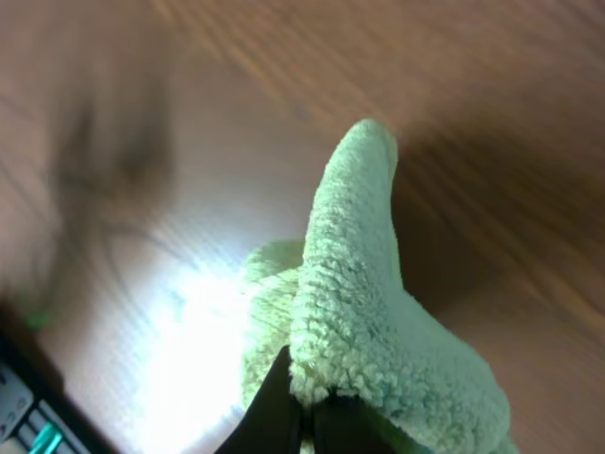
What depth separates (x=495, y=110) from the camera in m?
0.350

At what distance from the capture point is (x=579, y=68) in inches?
13.25

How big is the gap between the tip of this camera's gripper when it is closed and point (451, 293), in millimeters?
288

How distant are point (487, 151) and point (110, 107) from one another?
15.00 inches

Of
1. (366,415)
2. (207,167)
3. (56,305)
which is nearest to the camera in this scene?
(366,415)

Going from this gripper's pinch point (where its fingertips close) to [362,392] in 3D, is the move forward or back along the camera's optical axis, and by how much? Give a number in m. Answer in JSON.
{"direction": "back", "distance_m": 0.017}

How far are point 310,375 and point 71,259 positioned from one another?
17.55 inches

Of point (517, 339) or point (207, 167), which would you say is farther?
point (207, 167)

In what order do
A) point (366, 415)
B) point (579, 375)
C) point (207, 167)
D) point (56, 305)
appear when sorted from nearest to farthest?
point (366, 415)
point (579, 375)
point (207, 167)
point (56, 305)

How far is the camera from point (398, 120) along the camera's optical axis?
36.8 centimetres

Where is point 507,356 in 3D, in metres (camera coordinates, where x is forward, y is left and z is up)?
(0.340, -0.171, -0.108)

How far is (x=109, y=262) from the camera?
0.431 meters

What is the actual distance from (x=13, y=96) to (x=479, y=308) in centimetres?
54.6

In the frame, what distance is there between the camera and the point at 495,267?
0.345 m

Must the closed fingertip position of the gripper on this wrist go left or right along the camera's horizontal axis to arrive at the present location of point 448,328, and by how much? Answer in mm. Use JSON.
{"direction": "right", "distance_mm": 126}

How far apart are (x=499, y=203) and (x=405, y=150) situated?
0.092 meters

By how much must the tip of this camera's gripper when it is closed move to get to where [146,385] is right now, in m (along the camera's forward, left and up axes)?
(0.320, 0.158, -0.126)

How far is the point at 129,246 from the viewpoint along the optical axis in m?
0.426

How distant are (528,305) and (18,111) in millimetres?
566

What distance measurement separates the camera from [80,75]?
44.8 cm

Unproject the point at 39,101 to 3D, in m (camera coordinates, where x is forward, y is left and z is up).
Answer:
(0.459, 0.297, 0.142)

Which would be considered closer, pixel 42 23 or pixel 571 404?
pixel 571 404

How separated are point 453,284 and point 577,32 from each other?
0.775ft

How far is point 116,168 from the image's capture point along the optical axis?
0.433 meters

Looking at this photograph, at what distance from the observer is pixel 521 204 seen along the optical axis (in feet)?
1.123

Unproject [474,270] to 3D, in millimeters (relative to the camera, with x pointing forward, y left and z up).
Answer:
(349, -147, -37)

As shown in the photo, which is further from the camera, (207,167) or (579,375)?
(207,167)
